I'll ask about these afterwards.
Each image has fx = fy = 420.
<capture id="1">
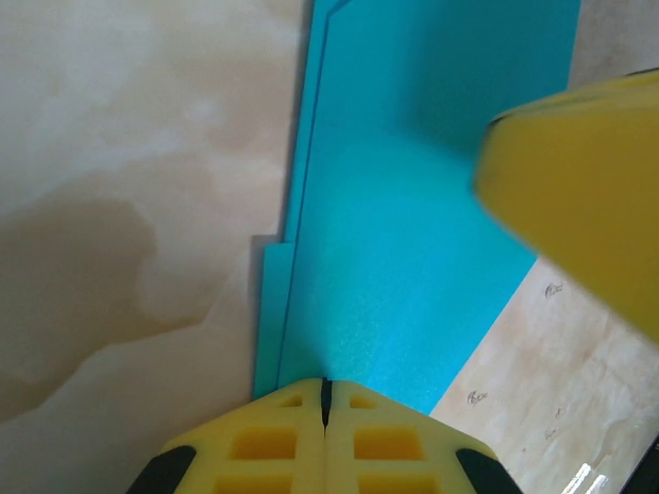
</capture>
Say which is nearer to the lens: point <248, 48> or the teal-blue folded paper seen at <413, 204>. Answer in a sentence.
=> Point <248, 48> sits closer.
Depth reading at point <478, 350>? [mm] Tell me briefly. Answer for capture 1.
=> About 135 millimeters.
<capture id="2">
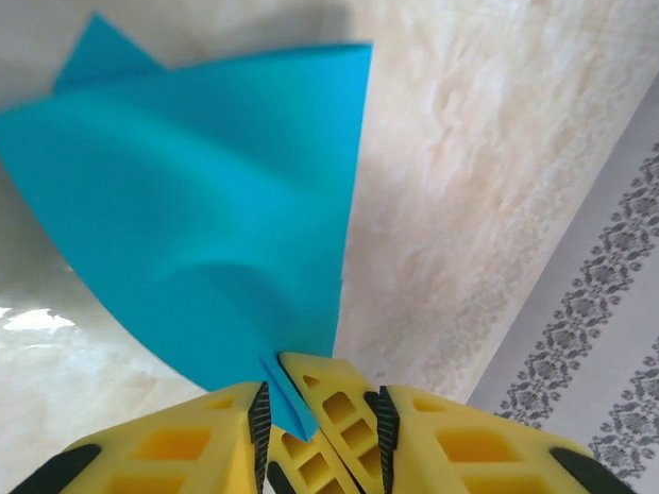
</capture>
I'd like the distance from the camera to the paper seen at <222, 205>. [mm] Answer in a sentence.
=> Its depth is about 114 millimeters.
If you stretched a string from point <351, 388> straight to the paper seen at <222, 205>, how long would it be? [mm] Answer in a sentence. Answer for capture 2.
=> I'd say 89 millimeters.
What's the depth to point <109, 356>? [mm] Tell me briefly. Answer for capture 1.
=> 65 millimeters from the camera.
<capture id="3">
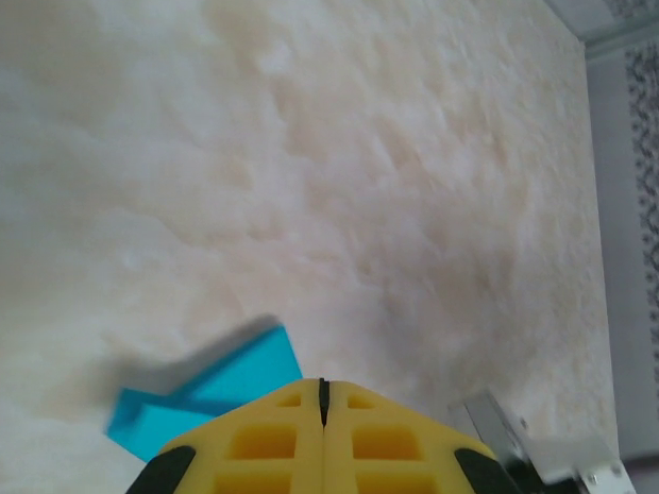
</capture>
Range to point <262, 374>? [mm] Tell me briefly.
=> Depth: 182 millimeters.
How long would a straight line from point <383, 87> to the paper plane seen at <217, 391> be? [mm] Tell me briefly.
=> Looks like 211 millimeters.
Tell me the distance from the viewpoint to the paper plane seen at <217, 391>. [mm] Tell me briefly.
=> Looks like 165 millimeters.
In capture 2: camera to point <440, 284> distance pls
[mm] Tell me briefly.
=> 298 millimeters from the camera.
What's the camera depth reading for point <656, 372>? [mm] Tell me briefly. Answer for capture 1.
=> Roughly 289 millimeters from the viewpoint.
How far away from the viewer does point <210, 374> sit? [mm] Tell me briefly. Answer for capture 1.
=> Maybe 77 millimeters.
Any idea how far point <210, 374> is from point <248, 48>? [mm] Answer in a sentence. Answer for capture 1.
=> I get 57 millimeters.
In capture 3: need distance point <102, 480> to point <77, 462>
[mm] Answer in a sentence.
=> I get 12 millimeters.
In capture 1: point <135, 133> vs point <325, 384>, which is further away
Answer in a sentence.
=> I'd go with point <325, 384>.
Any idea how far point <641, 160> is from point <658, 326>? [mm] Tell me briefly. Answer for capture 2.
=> Estimated: 256 millimeters.
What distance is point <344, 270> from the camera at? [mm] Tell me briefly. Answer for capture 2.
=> Looks like 188 millimeters.
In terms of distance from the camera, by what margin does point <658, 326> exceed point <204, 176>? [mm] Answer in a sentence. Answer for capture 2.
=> That's about 508 millimeters.
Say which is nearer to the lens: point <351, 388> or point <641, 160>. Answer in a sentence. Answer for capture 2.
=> Point <351, 388> is closer to the camera.
